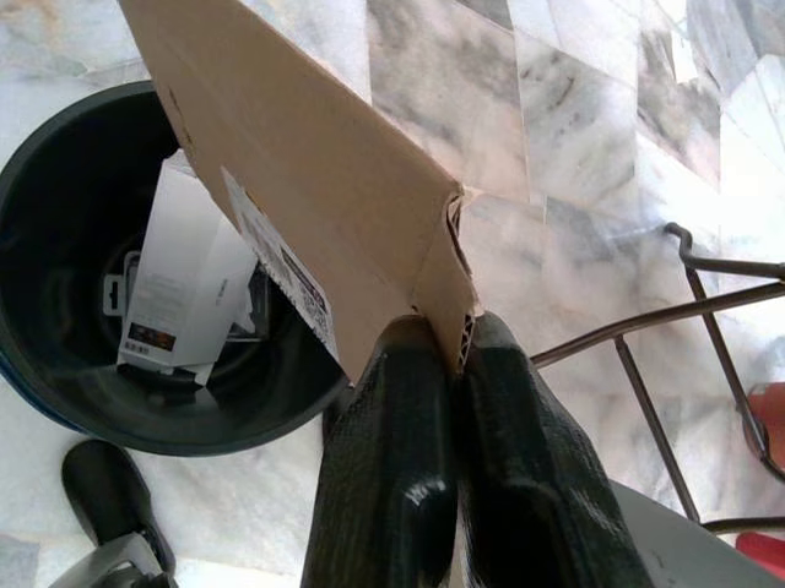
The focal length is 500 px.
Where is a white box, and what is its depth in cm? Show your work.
Pixel: (178, 287)
Edges: (141, 256), (248, 282)
Size in the image = sqrt((248 - 141)^2 + (282 - 256)^2) = 110 px
True size: about 10.3 cm
Depth = focal length * true size / size in the image = 500 * 10.3 / 110 = 46.8 cm
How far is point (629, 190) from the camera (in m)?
1.035
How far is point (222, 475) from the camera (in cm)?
61.7
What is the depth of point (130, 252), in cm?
54.3
